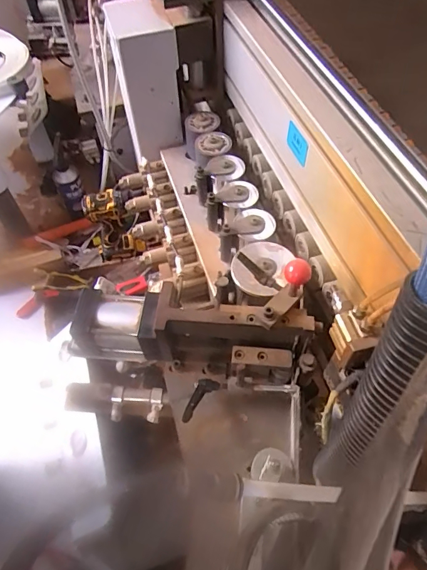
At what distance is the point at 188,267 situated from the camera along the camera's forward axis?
0.728 meters

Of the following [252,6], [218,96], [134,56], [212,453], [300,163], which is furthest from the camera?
[218,96]

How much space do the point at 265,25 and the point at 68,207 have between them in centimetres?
71.1

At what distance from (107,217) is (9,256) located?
0.371 metres

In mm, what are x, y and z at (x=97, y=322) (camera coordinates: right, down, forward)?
(-163, 53, 585)

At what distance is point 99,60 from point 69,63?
0.433 metres

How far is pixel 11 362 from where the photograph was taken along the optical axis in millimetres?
1024

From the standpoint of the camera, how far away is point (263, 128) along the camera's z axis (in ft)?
2.232

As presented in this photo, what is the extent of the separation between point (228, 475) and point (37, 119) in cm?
116.4

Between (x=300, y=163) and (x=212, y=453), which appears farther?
(x=300, y=163)

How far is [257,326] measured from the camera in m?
0.528

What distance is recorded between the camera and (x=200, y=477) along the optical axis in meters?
0.519

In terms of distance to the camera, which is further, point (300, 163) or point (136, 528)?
point (136, 528)

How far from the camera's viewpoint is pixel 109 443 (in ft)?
2.723

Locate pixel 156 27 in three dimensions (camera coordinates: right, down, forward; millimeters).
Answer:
(-95, -433, 705)

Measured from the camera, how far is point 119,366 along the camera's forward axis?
64.0cm

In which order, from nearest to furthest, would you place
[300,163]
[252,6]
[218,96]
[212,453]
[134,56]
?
[212,453] < [300,163] < [252,6] < [134,56] < [218,96]

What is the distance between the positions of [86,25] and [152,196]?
0.579 meters

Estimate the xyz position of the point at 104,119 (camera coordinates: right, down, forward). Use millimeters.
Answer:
(-252, -382, 965)

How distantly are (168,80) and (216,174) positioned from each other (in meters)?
0.211

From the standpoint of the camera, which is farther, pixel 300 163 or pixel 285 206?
pixel 285 206

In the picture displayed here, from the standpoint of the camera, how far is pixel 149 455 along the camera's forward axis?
2.710 feet

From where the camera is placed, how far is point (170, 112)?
0.841 meters
